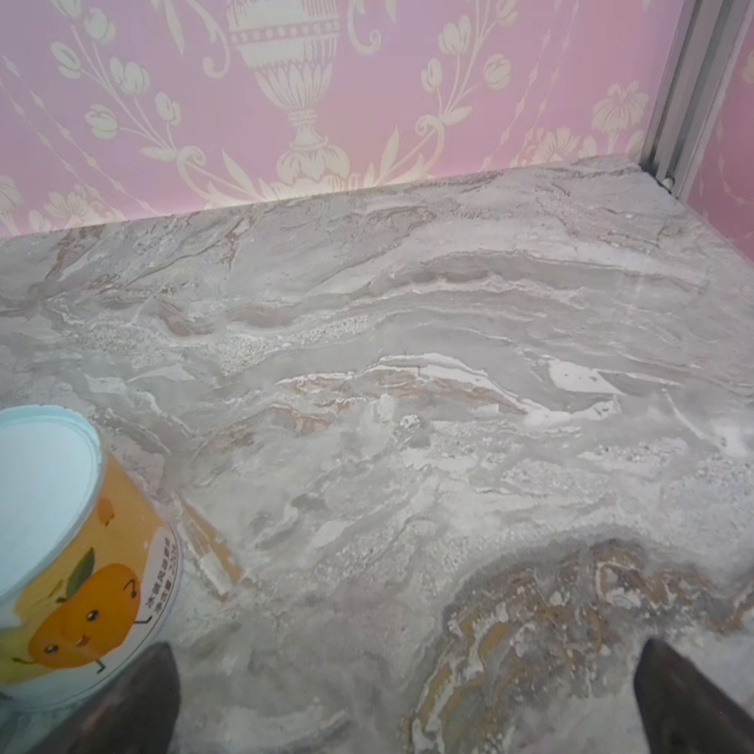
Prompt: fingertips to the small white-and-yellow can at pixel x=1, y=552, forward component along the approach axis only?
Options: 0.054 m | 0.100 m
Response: 0.054 m

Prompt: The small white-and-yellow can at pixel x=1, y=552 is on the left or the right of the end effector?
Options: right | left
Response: left

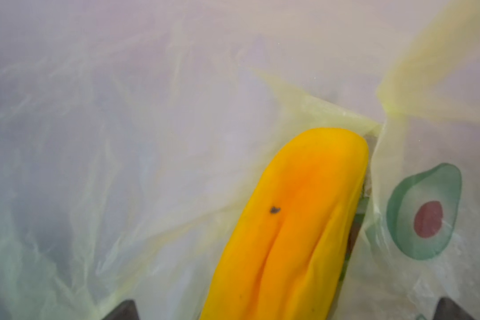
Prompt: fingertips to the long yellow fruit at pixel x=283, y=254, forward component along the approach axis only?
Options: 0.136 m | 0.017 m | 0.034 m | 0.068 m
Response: 0.034 m

